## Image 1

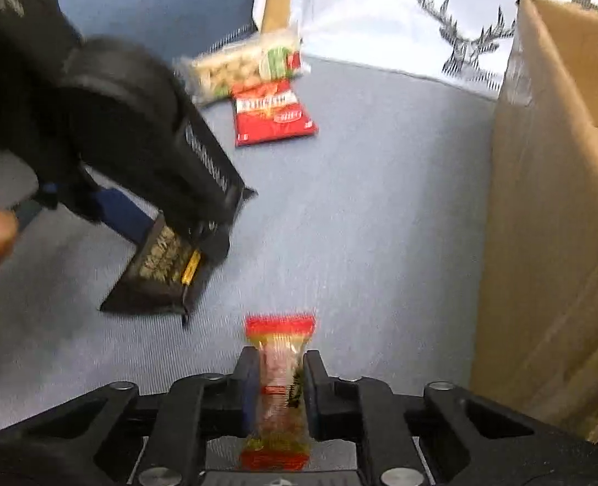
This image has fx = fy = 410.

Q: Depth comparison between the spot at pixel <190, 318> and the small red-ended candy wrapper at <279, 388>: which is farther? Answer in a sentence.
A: Comparing how far the spot at pixel <190, 318> and the small red-ended candy wrapper at <279, 388> are from the camera, the farther is the spot at pixel <190, 318>.
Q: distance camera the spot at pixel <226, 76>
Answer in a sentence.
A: From the lens, the spot at pixel <226, 76> is about 14.1 in away.
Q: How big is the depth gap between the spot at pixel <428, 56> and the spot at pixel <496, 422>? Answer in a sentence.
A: Behind the spot at pixel <496, 422>, at a greater camera distance, sits the spot at pixel <428, 56>, by 15.1 in.
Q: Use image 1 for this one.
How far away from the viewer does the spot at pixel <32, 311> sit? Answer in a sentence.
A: In camera coordinates, the spot at pixel <32, 311> has a depth of 8.2 in.
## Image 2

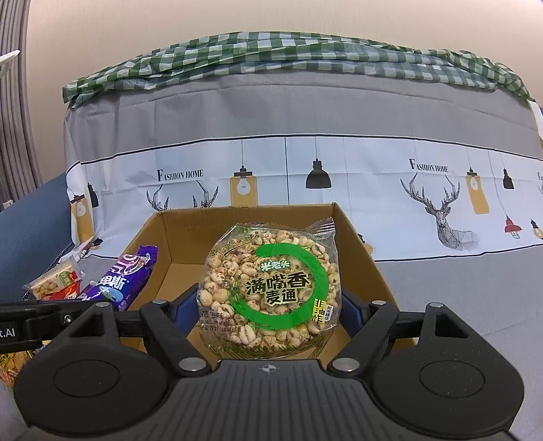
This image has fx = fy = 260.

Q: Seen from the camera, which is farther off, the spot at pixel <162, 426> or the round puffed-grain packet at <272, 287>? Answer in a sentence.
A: Comparing the round puffed-grain packet at <272, 287> and the spot at pixel <162, 426>, the more distant object is the round puffed-grain packet at <272, 287>.
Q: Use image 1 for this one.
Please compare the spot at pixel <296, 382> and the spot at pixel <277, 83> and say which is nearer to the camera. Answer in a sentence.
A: Looking at the spot at pixel <296, 382> and the spot at pixel <277, 83>, the camera sits closer to the spot at pixel <296, 382>.
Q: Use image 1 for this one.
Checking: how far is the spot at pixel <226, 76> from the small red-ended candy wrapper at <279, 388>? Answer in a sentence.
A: The actual distance between the spot at pixel <226, 76> and the small red-ended candy wrapper at <279, 388> is close to 12.4 in.
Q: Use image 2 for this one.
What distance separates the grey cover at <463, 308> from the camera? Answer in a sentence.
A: The grey cover at <463, 308> has a depth from the camera of 12.8 in.
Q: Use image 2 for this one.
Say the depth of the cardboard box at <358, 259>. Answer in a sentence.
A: The range from the camera to the cardboard box at <358, 259> is 11.2 in.
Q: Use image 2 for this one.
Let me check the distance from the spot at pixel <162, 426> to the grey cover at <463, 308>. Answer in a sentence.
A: The actual distance between the spot at pixel <162, 426> and the grey cover at <463, 308> is close to 18.1 in.
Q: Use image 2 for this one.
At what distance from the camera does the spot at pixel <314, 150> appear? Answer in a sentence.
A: The range from the camera to the spot at pixel <314, 150> is 22.6 in.
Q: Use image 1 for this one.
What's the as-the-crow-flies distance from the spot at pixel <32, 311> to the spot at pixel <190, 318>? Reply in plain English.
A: Straight-line distance, the spot at pixel <32, 311> to the spot at pixel <190, 318>: 4.2 in.
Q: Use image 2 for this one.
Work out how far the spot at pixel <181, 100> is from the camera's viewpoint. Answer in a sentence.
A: The distance from the camera to the spot at pixel <181, 100> is 21.9 in.
